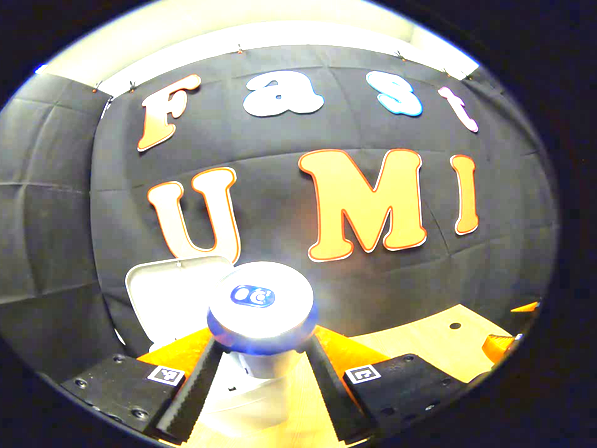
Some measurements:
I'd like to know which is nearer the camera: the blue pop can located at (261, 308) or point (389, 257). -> the blue pop can located at (261, 308)
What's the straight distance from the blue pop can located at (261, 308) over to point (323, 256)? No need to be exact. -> 466 mm
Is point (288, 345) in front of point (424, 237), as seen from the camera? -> yes
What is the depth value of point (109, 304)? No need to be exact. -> 459 mm
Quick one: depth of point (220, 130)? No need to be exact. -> 521 mm
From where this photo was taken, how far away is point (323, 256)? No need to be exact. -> 544 mm
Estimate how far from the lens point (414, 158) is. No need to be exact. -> 506 mm
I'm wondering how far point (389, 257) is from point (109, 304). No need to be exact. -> 1053 mm
